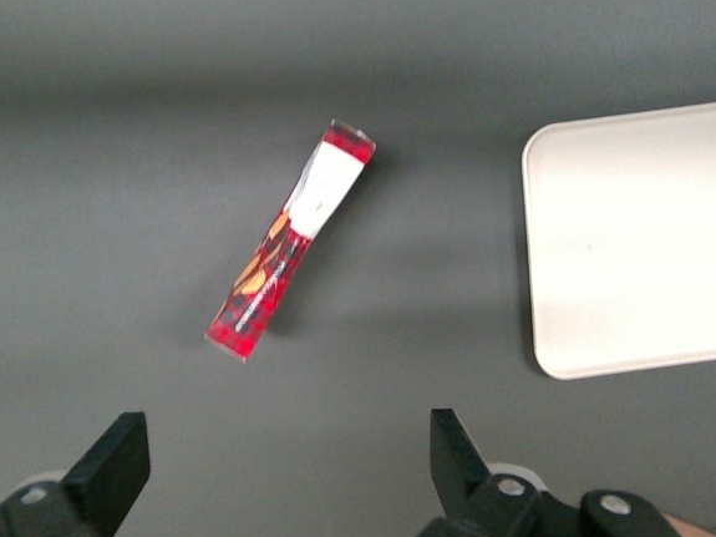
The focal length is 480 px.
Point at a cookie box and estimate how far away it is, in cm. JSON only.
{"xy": [289, 242], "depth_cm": 38.6}
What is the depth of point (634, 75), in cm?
47.7
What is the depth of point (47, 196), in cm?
48.4
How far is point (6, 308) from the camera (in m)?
0.499
